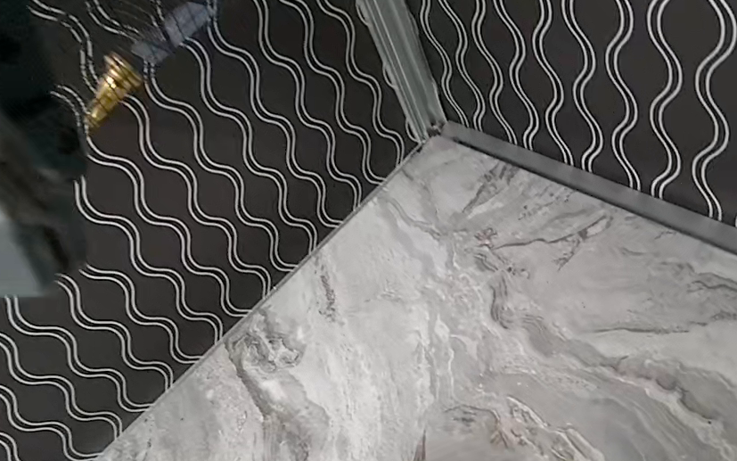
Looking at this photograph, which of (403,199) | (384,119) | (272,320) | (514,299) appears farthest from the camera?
(384,119)

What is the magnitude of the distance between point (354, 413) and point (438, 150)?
0.34 meters

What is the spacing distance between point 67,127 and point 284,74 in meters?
0.55

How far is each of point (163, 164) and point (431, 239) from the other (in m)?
0.29

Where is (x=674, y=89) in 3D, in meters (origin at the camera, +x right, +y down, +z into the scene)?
(0.248, -0.103, 0.506)

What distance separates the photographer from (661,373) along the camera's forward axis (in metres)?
0.44

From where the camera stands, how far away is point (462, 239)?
2.045ft

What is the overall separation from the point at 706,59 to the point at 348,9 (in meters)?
0.39

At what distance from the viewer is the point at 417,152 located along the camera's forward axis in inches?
30.75

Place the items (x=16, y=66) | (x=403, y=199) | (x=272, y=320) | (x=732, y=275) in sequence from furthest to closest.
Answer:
(x=403, y=199)
(x=272, y=320)
(x=732, y=275)
(x=16, y=66)

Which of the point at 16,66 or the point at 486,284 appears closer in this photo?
the point at 16,66

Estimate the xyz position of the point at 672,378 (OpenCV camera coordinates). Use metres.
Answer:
(0.227, 0.105, 0.435)

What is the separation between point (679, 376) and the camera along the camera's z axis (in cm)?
43.4

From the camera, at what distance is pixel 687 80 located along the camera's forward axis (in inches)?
19.31

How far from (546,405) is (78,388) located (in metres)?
0.51

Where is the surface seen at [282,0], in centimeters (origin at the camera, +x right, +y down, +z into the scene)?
(-9.1, -22.1, 67.5)

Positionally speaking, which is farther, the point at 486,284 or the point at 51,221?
the point at 486,284

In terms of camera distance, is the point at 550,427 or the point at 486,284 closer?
the point at 550,427

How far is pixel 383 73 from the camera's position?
779 mm

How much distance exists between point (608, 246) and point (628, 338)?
0.317ft

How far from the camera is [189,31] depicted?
19.13 inches

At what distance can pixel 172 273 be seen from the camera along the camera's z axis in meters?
0.69

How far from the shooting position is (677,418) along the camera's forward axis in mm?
413
